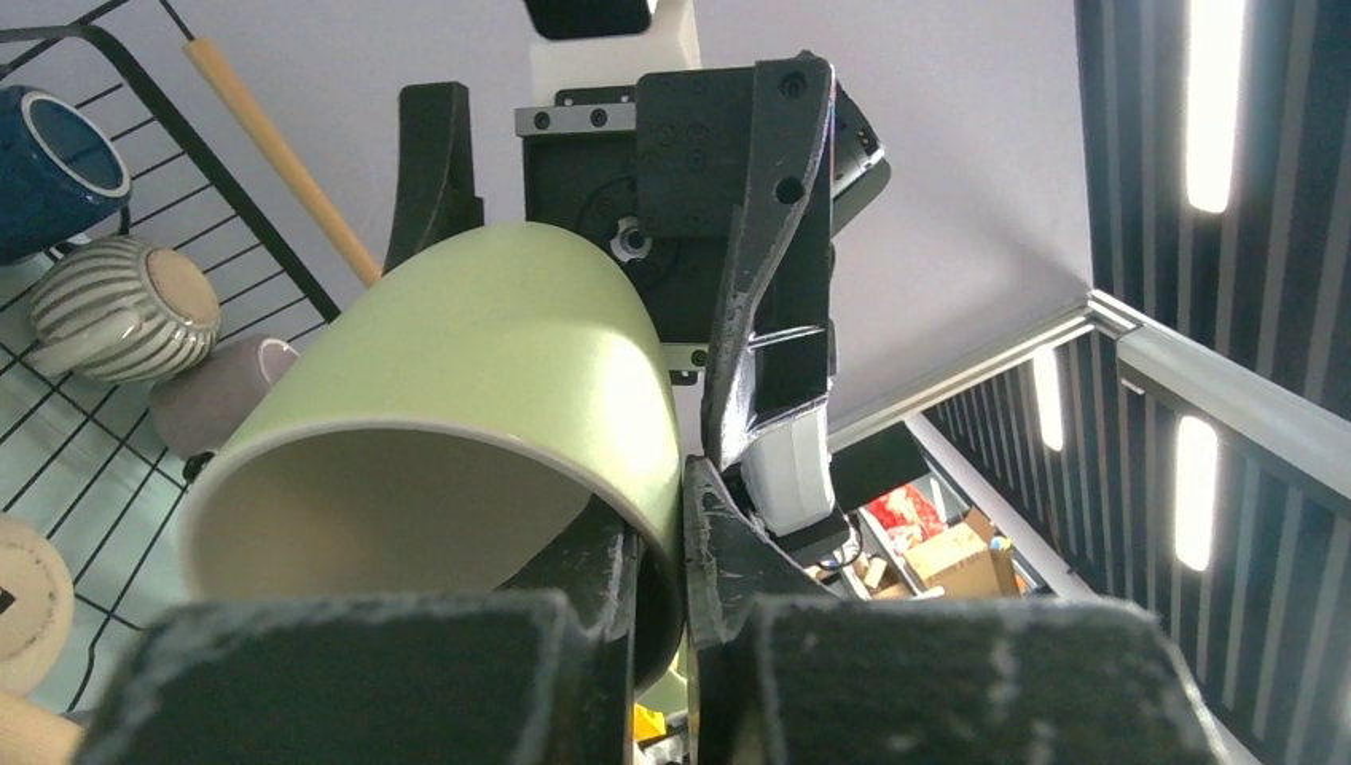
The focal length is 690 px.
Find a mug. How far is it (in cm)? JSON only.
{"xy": [125, 306], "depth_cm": 44.3}
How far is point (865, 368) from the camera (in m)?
0.881
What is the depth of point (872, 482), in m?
1.017
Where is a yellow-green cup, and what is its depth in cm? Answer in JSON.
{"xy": [470, 407], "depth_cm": 9.1}
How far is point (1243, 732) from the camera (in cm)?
316.7
